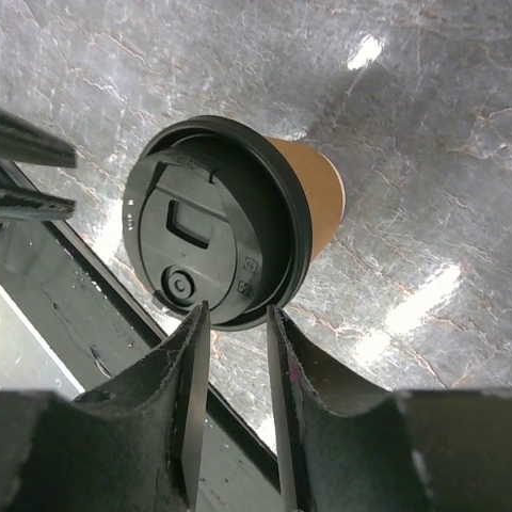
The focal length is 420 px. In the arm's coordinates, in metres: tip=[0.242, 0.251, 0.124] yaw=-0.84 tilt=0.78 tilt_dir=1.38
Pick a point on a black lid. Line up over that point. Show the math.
Black lid: pixel (218, 221)
Going straight down, the gripper lands at: (245, 309)
Error right in the picture ≈ -0.010 m
Error up in the picture ≈ 0.033 m
Picture right, in the arm's axes = (cos(yaw), sin(yaw)) = (cos(-0.84), sin(-0.84)) = (0.667, -0.745)
Picture up, in the arm's axes = (-sin(yaw), cos(yaw)) = (0.745, 0.667)
Move = error right × picture right + error up × picture up = -0.010 × (0.667, -0.745) + 0.033 × (0.745, 0.667) = (0.018, 0.029) m
Goal = tip + move = (0.242, 0.251) + (0.018, 0.029) = (0.260, 0.280) m
Distance to move = √(0.018² + 0.029²) = 0.034 m
Already lined up (within 0.02 m)? 0.034 ≥ 0.02, so no
